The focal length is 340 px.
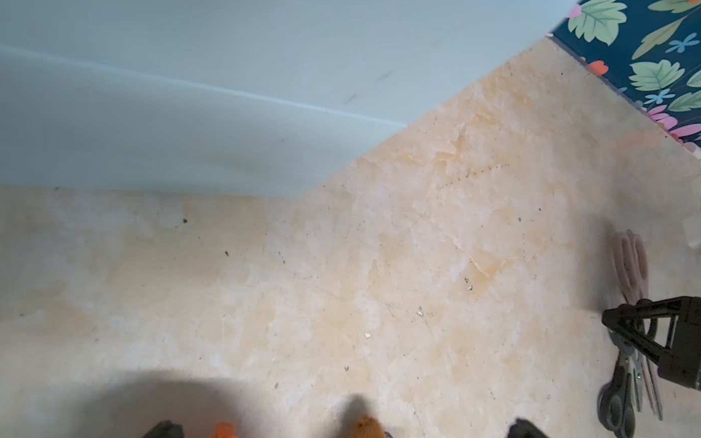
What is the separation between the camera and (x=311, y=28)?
64mm

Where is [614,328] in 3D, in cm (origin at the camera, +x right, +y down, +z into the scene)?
(24.6, 9.6, 30.9)

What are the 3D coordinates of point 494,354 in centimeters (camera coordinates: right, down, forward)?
(11.7, 10.4, 26.8)

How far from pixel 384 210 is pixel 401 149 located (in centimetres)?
4.7

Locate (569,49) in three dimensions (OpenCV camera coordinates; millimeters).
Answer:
(268, -193, 430)

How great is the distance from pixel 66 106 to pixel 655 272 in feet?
1.96

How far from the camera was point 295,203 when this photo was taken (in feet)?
0.67

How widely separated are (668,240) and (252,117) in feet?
2.01

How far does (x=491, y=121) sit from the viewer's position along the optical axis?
311 millimetres

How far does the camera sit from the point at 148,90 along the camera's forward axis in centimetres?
7.8

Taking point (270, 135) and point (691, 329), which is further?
point (691, 329)

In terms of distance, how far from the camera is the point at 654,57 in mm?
428

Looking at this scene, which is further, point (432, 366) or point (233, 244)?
point (432, 366)

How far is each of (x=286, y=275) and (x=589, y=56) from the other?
0.47m

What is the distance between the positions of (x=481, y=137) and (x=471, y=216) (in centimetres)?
7.0

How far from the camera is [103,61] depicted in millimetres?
67

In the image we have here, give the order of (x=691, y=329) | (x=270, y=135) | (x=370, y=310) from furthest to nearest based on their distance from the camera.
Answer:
1. (x=691, y=329)
2. (x=370, y=310)
3. (x=270, y=135)

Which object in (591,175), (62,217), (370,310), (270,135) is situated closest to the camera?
(270,135)

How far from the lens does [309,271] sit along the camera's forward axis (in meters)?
0.20

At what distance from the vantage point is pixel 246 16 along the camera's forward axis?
6.0 centimetres

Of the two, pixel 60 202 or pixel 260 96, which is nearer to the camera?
pixel 260 96

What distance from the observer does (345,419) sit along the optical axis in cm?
19.7

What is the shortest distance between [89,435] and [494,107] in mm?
351
